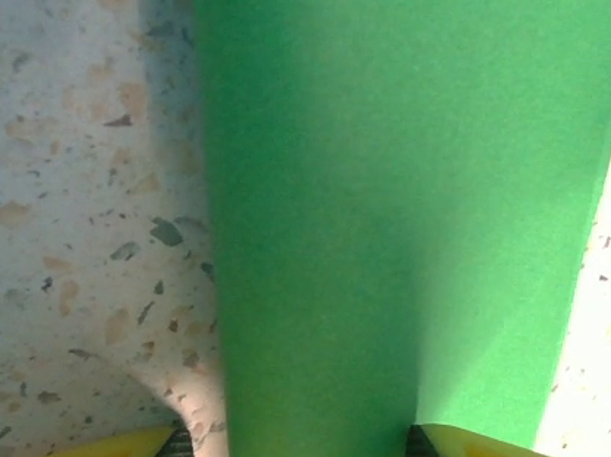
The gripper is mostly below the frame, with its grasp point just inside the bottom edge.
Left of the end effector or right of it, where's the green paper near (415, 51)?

For the green paper near (415, 51), it's right.

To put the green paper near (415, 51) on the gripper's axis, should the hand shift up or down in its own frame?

Move the gripper up.

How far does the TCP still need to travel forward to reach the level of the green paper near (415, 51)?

Still 14 mm.

